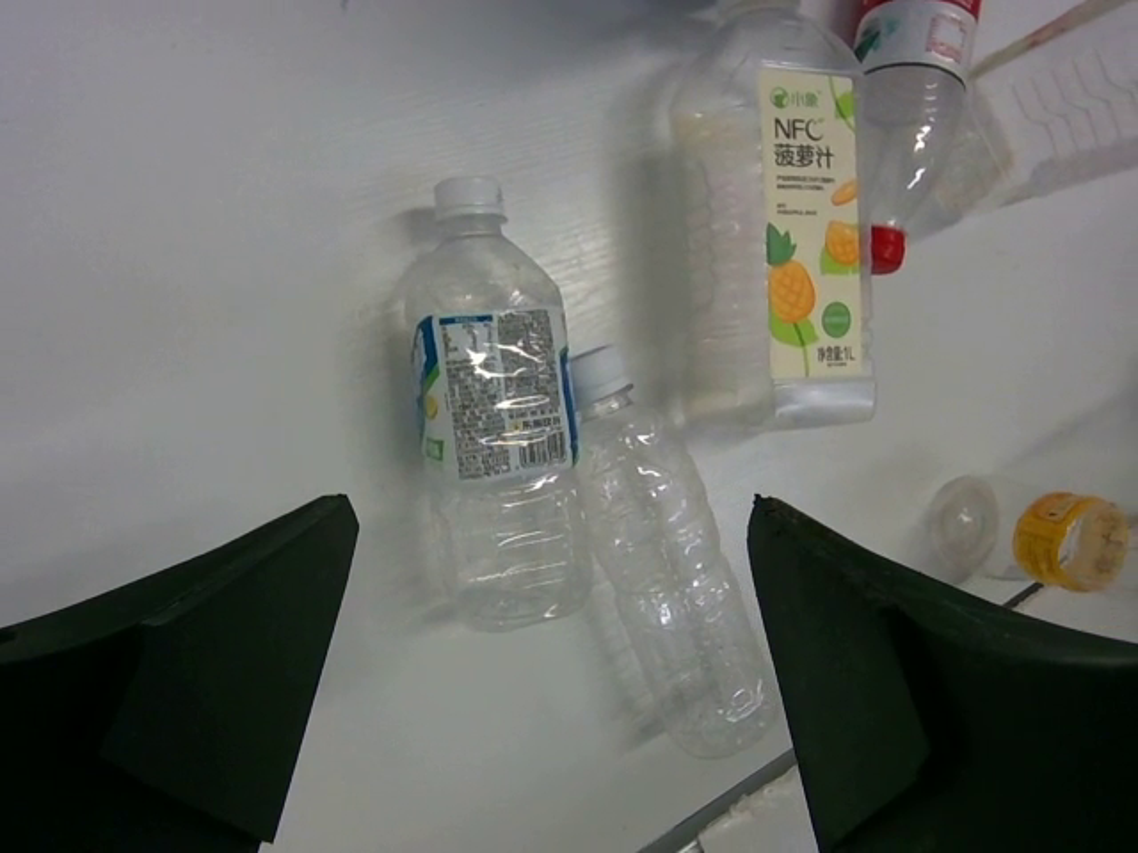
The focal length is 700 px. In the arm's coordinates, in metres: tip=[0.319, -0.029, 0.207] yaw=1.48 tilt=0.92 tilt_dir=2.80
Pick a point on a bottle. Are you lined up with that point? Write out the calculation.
Bottle: at (484, 306)
Going straight down, the gripper lands at: (447, 477)
Gap right in the image ≈ 0.015 m
Gap up in the image ≈ 0.070 m
Image right, in the arm's axes = (cos(yaw), sin(yaw)) = (cos(1.48), sin(1.48)) = (0.091, 0.996)
Image up, in the arm's axes = (-sin(yaw), cos(yaw)) = (-0.996, 0.091)
Move = gap right × image right + gap up × image up = 0.015 × (0.091, 0.996) + 0.070 × (-0.996, 0.091) = (-0.068, 0.021) m
New position = tip + move = (0.319, -0.029) + (-0.068, 0.021) = (0.251, -0.008) m
Distance to move = √((-0.068)² + 0.021²) = 0.071 m
Lined up (within 0.02 m)? 0.071 ≥ 0.02, so no
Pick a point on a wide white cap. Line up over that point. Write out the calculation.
Wide white cap: at (459, 196)
Going straight down, the gripper lands at: (447, 477)
Gap right in the image ≈ 0.007 m
Gap up in the image ≈ 0.119 m
Image right, in the arm's axes = (cos(yaw), sin(yaw)) = (cos(1.48), sin(1.48)) = (0.091, 0.996)
Image up, in the arm's axes = (-sin(yaw), cos(yaw)) = (-0.996, 0.091)
Move = gap right × image right + gap up × image up = 0.007 × (0.091, 0.996) + 0.119 × (-0.996, 0.091) = (-0.118, 0.018) m
New position = tip + move = (0.319, -0.029) + (-0.118, 0.018) = (0.201, -0.011) m
Distance to move = √((-0.118)² + 0.018²) = 0.119 m
Lined up to begin with (within 0.02 m)? 0.119 ≥ 0.02, so no
